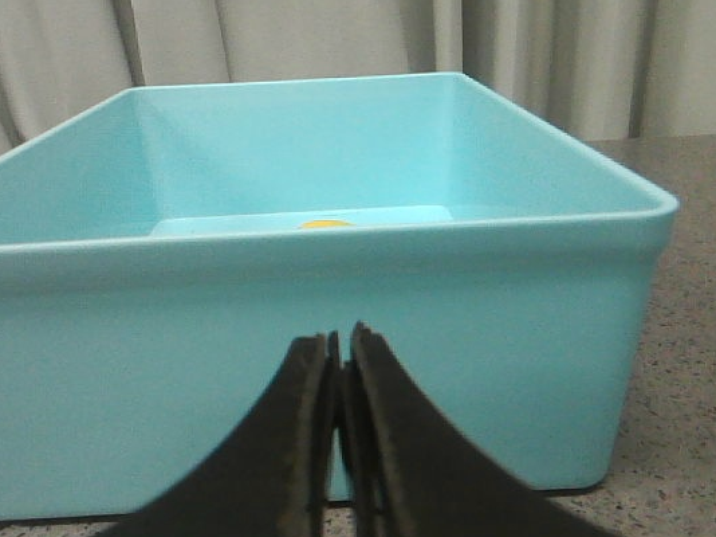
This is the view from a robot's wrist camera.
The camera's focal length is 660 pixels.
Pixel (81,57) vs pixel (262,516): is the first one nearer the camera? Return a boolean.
False
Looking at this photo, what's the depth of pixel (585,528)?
About 6.4 cm
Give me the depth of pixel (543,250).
About 18.6 cm
